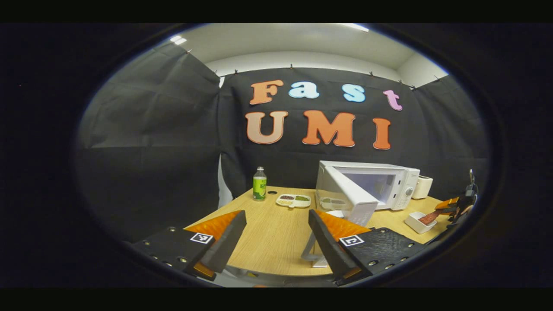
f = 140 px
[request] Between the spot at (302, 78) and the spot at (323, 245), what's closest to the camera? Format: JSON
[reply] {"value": "spot at (323, 245)"}
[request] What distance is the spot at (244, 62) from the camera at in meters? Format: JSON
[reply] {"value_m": 1.118}
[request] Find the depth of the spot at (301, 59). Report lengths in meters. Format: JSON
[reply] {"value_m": 1.012}
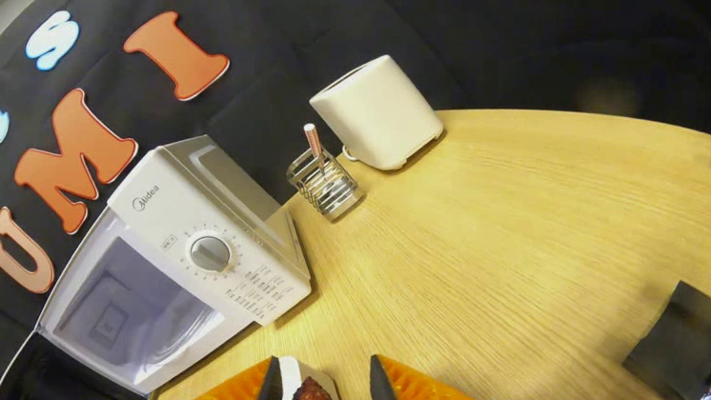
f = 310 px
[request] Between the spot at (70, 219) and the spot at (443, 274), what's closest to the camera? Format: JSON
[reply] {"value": "spot at (443, 274)"}
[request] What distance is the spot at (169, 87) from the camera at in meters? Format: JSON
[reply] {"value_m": 0.552}
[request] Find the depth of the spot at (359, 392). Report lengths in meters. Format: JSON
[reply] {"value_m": 0.177}
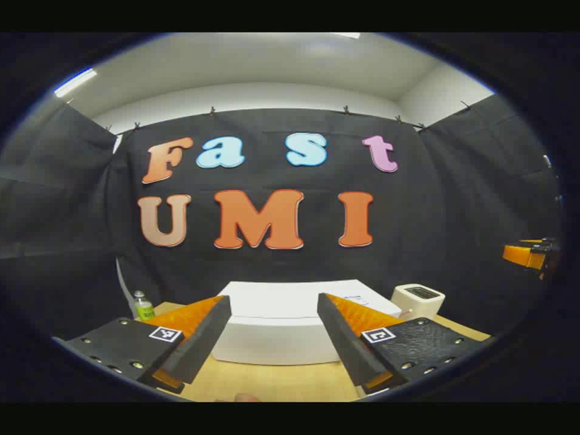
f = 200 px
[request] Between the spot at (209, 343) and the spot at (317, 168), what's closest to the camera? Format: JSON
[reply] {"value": "spot at (209, 343)"}
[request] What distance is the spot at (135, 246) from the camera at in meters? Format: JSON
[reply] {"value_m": 0.782}
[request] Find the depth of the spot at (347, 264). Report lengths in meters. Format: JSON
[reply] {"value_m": 0.802}
